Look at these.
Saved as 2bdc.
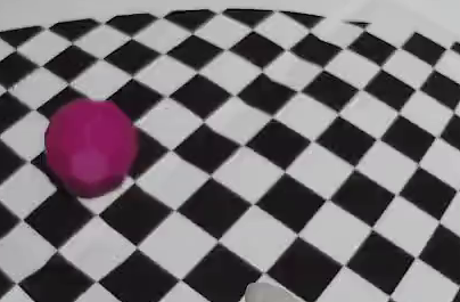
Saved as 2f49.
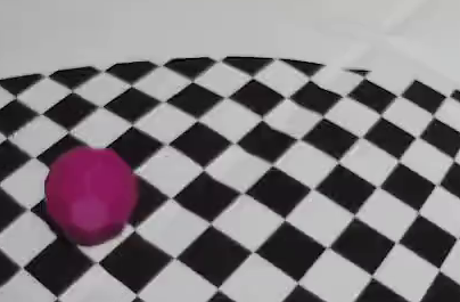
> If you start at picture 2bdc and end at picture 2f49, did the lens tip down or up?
up
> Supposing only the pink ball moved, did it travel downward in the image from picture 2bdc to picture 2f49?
yes
